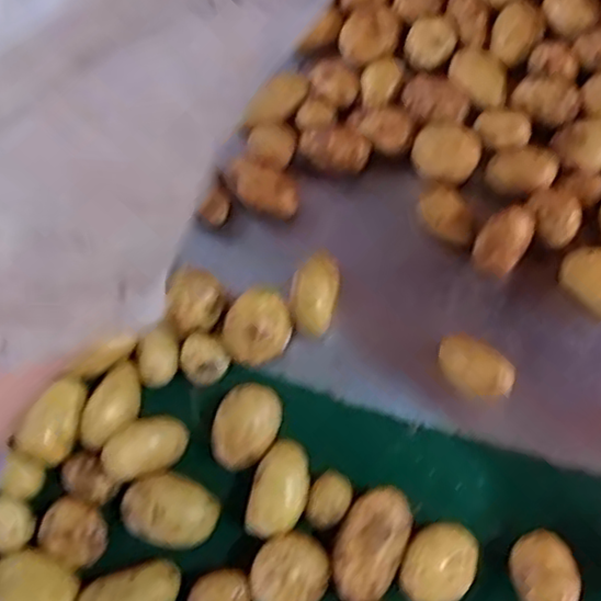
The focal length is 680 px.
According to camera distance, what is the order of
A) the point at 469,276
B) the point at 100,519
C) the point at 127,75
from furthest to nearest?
1. the point at 469,276
2. the point at 100,519
3. the point at 127,75

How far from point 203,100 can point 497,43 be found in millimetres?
352

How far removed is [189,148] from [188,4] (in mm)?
53

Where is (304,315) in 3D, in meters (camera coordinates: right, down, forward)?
(0.004, 0.010, 0.462)

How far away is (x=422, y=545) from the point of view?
1.324 feet

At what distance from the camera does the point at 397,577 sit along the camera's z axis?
40.2cm

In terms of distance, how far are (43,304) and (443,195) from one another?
0.942 ft

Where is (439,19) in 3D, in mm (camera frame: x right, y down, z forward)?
(109, -220, 517)

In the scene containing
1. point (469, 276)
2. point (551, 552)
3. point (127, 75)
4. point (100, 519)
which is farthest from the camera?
point (469, 276)

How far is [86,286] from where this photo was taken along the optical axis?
0.942ft

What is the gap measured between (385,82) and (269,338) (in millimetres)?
220

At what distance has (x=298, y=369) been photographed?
47.1cm

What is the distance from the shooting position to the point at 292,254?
49.2 cm

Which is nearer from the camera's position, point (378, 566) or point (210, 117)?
point (210, 117)

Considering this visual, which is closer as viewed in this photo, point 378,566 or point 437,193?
point 378,566

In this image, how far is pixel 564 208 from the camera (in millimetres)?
450

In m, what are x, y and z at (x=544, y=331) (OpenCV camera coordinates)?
(0.173, 0.022, 0.465)

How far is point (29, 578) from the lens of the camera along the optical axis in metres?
0.418

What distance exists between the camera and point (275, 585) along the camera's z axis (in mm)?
392

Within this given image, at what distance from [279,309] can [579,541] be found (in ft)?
0.798

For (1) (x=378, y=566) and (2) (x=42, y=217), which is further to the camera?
(1) (x=378, y=566)

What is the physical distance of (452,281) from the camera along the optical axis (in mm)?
487

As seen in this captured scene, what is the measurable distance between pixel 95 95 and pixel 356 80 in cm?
31.2
